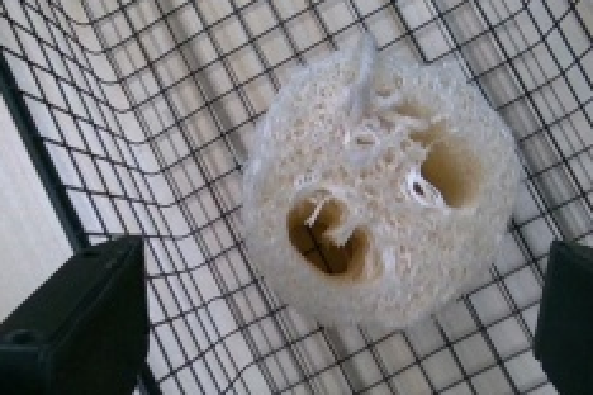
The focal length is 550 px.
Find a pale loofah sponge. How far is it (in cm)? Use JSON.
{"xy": [383, 168], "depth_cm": 11.9}
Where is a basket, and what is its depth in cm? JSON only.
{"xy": [148, 26], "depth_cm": 21.0}
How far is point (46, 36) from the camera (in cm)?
21.7
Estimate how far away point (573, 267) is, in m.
0.088
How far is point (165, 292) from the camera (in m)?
0.208
